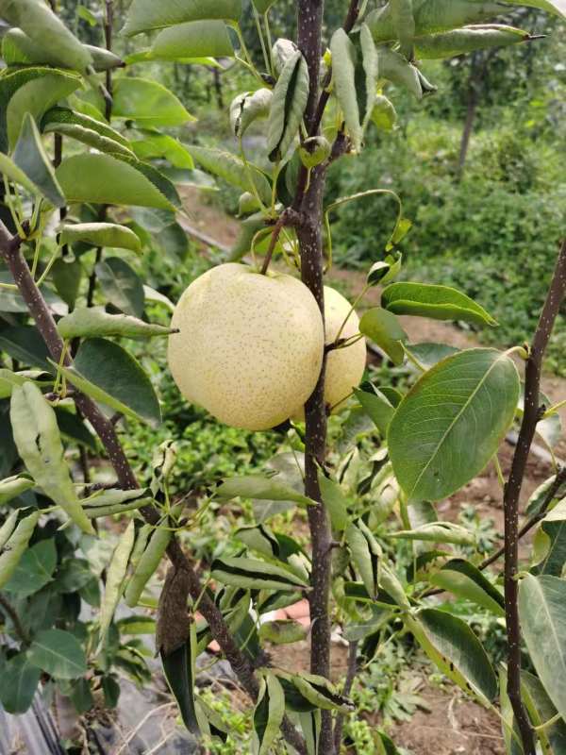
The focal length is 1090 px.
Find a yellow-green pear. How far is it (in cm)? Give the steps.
Location: (247, 344)
Edges: (228, 263), (268, 427)
Apparent size = √((268 - 228)² + (427 - 263)²) = 169 px
True size ≈ 9.7 cm
Distance from the camera = focal length × true size / apparent size = 1090 × 9.7 / 169 = 62.6 cm
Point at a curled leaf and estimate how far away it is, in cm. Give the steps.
Location: (288, 107)
Edges: (274, 161), (300, 53)
Apparent size = √((300 - 274)² + (161 - 53)²) = 111 px
True size ≈ 5.5 cm
Distance from the camera = focal length × true size / apparent size = 1090 × 5.5 / 111 = 54.0 cm
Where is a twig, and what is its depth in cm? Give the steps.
Location: (346, 692)
Edges: (336, 750), (356, 642)
Apparent size = √((356 - 336)² + (750 - 642)²) = 110 px
True size ≈ 8.7 cm
Distance from the camera = focal length × true size / apparent size = 1090 × 8.7 / 110 = 86.2 cm
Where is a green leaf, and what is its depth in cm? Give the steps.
Location: (452, 422)
Edges: (405, 490), (501, 354)
Apparent size = √((501 - 405)² + (490 - 354)²) = 166 px
True size ≈ 8.7 cm
Distance from the camera = focal length × true size / apparent size = 1090 × 8.7 / 166 = 57.1 cm
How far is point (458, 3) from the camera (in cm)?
54.2
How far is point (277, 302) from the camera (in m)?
0.616
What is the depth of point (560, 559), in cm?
70.7
